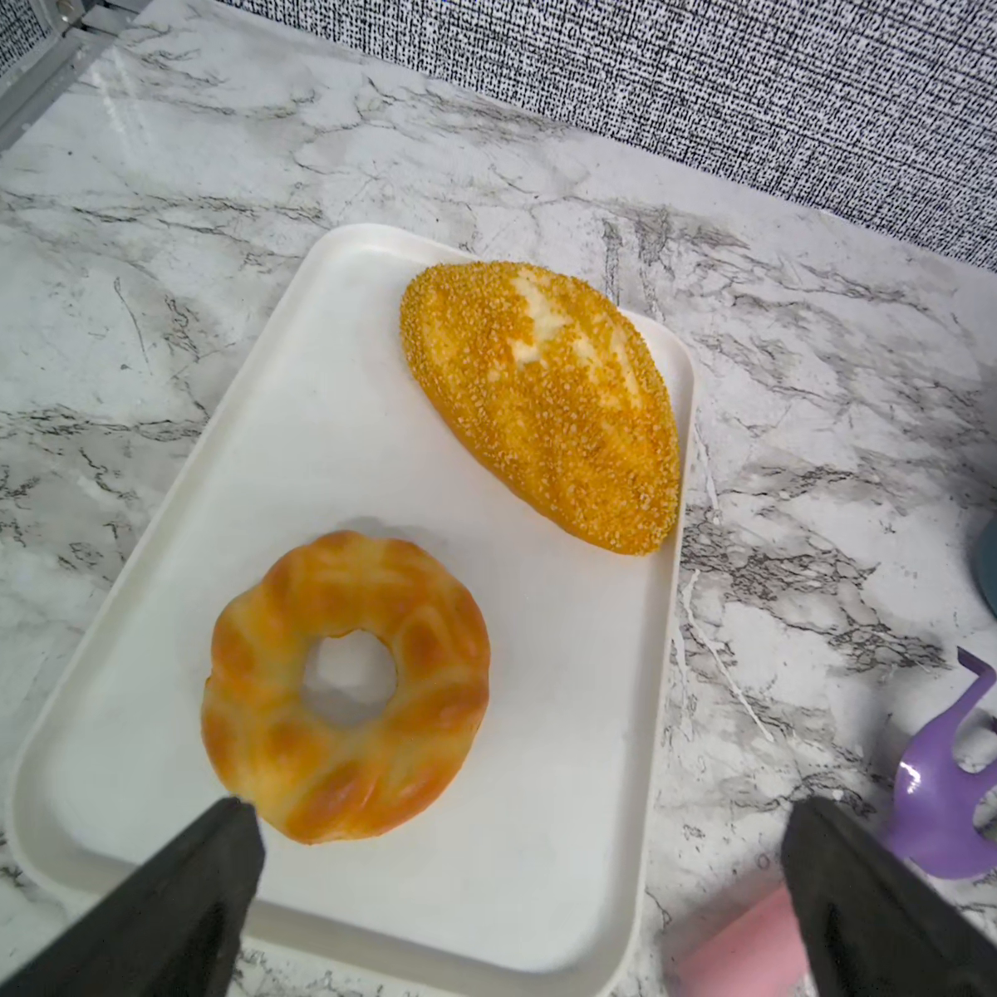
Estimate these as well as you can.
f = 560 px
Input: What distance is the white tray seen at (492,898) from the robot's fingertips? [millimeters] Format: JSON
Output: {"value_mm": 135}
